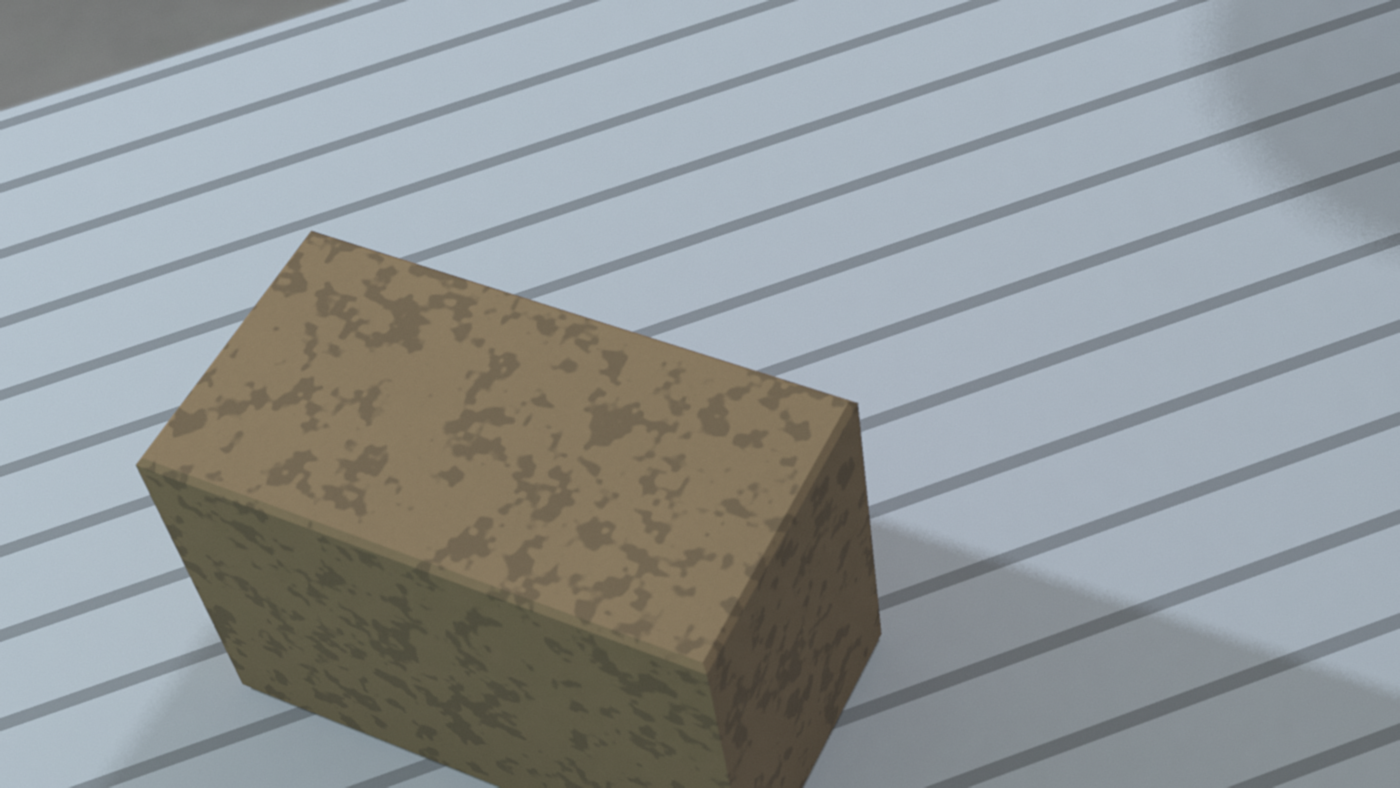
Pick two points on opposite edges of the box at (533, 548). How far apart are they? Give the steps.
Physical size ≈ 9.5 cm
Opposite edges: (160, 431), (870, 655)
Size in pixels = √((870 − 160)² + (655 − 431)²) = 744 px
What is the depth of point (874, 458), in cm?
34.4
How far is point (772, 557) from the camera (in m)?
0.275
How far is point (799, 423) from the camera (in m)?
0.285
